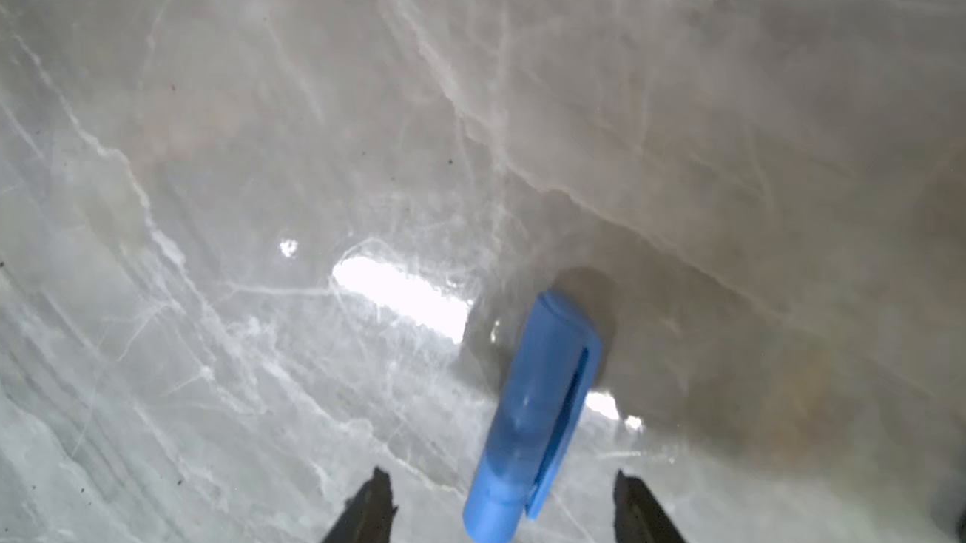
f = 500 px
**how much to move the arm left or right and up or down so it lines up with the blue pen cap near (561, 347)
Report lengths in centimeters. A rough figure will do. Leave out the unit. Count right and down as positive.**
[+1, -2]

**How far should the end effector advance along its axis to be level with the blue pen cap near (561, 347), in centimeters? A rough figure will do. Leave out the unit.**
2

